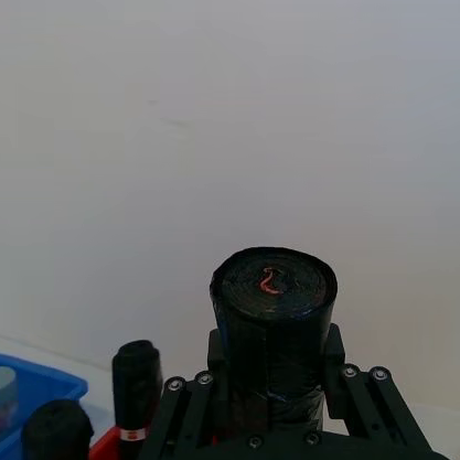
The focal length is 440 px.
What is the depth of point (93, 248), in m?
0.575
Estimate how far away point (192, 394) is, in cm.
13.8
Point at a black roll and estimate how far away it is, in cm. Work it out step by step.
Location: (274, 293)
Endpoints: (222, 339), (325, 339)
Span in pixels = 325 - 222 = 103 px
True span ≈ 3.4 cm
Depth = focal length * true span / span in pixels = 440 * 3.4 / 103 = 14.5 cm
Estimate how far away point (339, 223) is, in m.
0.446
